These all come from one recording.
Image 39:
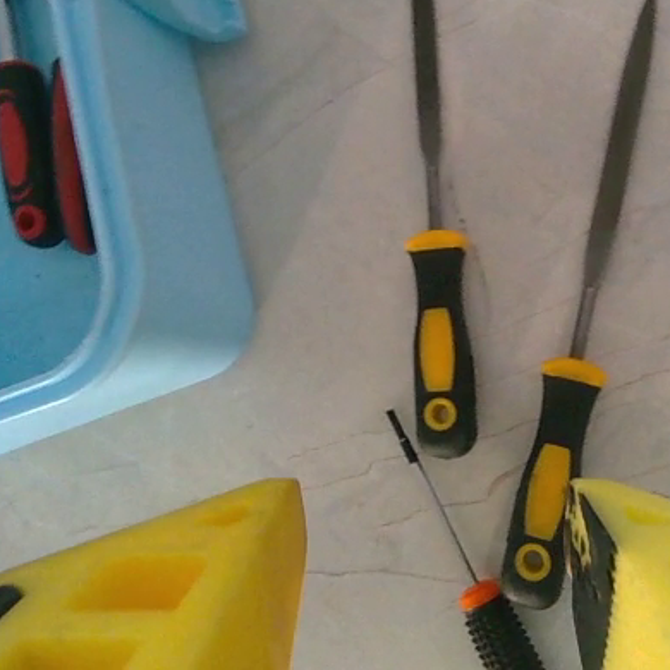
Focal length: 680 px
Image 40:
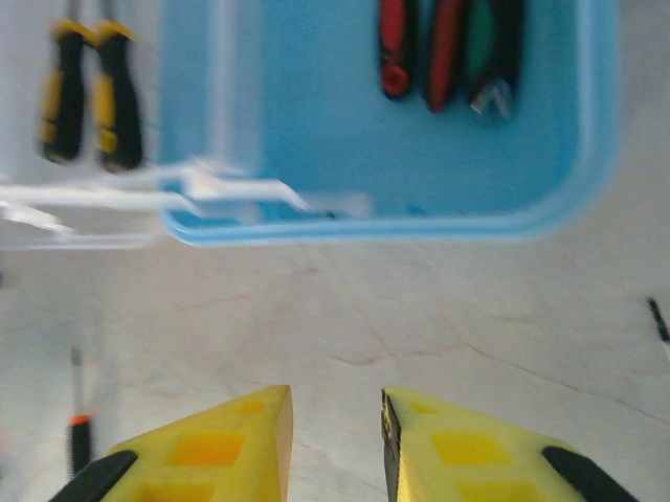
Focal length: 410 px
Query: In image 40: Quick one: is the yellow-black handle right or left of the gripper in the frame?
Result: left
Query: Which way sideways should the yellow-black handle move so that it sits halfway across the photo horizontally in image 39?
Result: left
